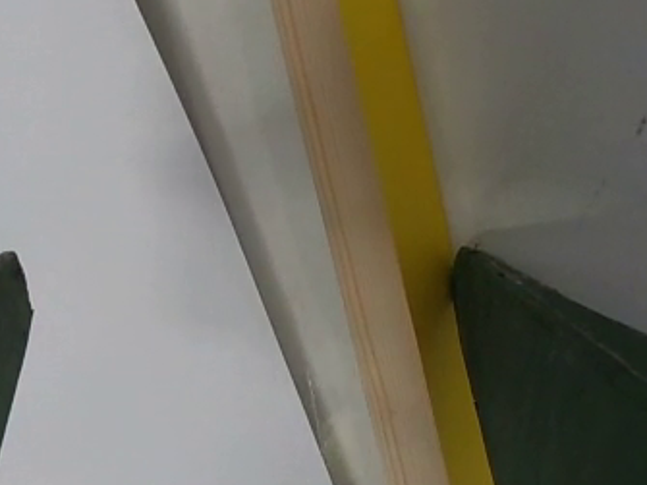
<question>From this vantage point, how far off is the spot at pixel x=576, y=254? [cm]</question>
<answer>~14.6 cm</answer>
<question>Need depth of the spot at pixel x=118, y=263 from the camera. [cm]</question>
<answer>~22.6 cm</answer>
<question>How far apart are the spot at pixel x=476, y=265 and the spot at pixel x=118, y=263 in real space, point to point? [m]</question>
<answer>~0.122 m</answer>
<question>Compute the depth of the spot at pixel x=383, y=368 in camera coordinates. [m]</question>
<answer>~0.157 m</answer>
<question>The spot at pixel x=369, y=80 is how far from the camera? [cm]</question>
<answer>~14.1 cm</answer>
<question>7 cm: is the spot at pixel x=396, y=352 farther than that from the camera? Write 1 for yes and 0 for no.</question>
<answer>1</answer>
